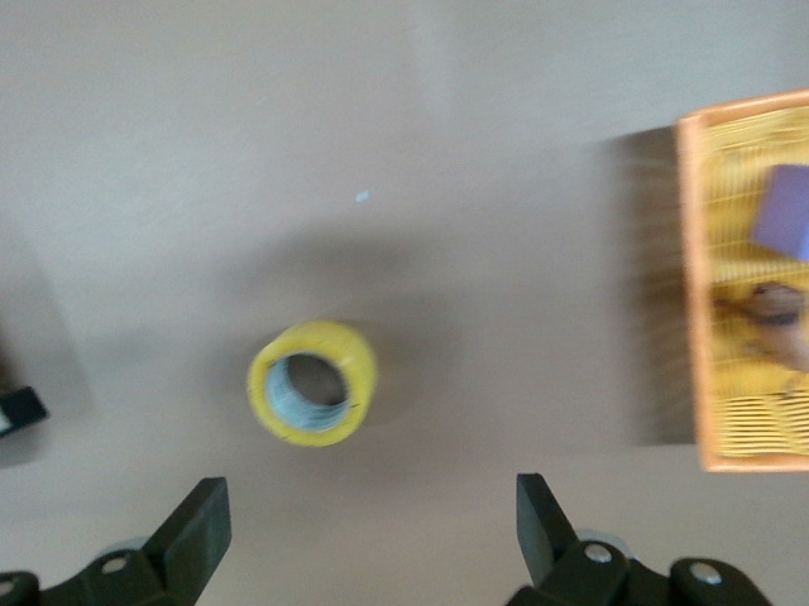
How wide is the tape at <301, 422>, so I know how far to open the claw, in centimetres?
A grasp on the tape at <301, 422> requires a jaw opening of about 11.7 centimetres.

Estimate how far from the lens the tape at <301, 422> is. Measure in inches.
The tape at <301, 422> sits 18.6 inches from the camera.

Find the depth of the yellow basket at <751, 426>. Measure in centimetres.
The yellow basket at <751, 426> sits 40.7 centimetres from the camera.

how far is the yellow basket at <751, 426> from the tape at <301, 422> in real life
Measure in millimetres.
In the real scene, the tape at <301, 422> and the yellow basket at <751, 426> are separated by 397 millimetres, point to point.

